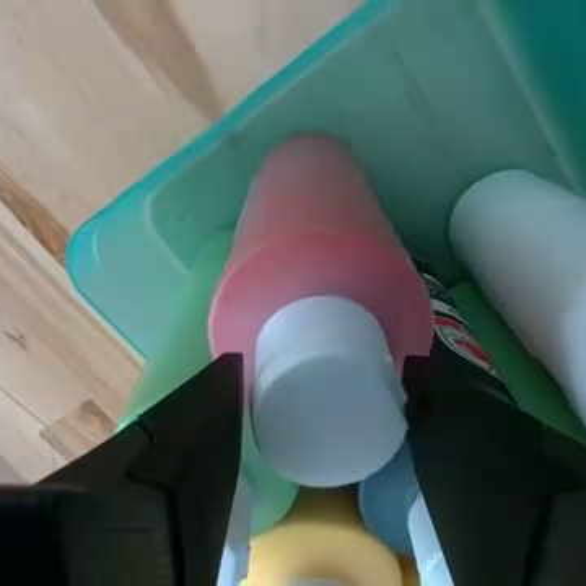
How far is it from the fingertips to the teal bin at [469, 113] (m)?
0.166 m
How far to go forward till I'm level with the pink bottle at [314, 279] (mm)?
5 mm
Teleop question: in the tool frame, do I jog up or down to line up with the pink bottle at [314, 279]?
up
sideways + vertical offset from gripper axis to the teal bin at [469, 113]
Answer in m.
right by 0.071 m and up by 0.053 m
